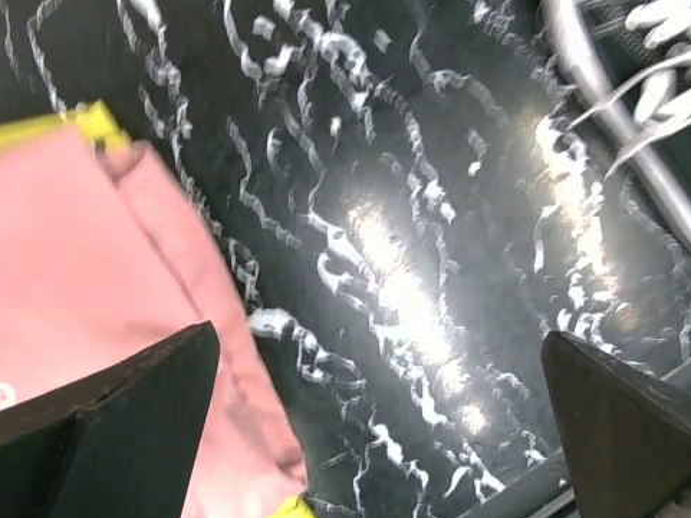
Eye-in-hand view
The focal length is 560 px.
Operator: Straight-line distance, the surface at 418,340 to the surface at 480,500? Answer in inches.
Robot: Approx. 4.6 in
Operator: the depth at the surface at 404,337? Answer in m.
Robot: Approx. 0.346 m
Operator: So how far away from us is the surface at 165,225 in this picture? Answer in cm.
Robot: Approx. 27.9 cm
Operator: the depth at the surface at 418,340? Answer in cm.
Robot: Approx. 34.8 cm
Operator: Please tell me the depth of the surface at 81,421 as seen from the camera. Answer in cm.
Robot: Approx. 8.6 cm
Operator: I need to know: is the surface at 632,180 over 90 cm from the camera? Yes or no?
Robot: No
